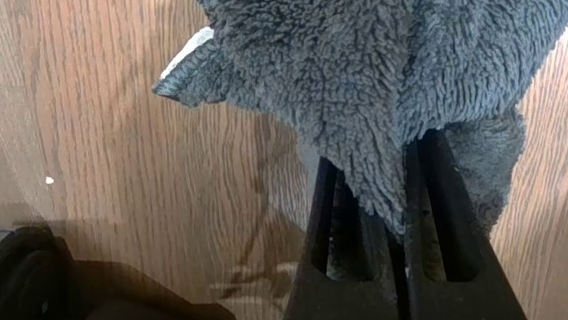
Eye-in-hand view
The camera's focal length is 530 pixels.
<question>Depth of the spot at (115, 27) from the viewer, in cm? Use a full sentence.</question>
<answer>The spot at (115, 27) appears at a camera distance of 45.5 centimeters.</answer>
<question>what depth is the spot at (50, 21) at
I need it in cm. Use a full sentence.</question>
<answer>The camera sees the spot at (50, 21) at a depth of 45.8 centimeters.</answer>
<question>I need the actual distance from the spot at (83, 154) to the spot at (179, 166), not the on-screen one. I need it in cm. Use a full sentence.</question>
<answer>The straight-line distance between the spot at (83, 154) and the spot at (179, 166) is 9.1 centimeters.</answer>
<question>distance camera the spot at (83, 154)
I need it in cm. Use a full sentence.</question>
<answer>The spot at (83, 154) sits 51.4 centimeters from the camera.</answer>
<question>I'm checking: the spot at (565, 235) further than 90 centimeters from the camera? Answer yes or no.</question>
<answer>no</answer>
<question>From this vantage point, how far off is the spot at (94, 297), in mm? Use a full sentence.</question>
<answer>The camera is separated from the spot at (94, 297) by 592 millimeters.</answer>
